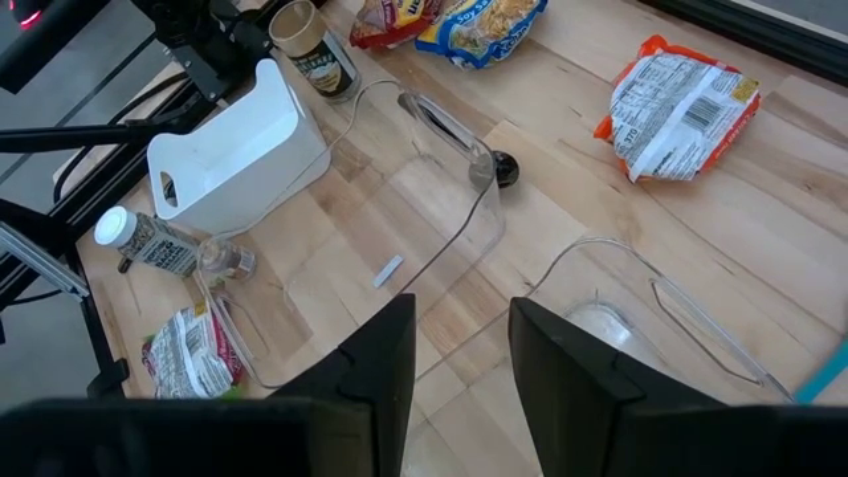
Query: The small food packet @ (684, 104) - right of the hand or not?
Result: yes
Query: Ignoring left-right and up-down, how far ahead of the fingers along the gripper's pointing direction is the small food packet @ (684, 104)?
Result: Roughly 28.0 cm ahead of the tips.
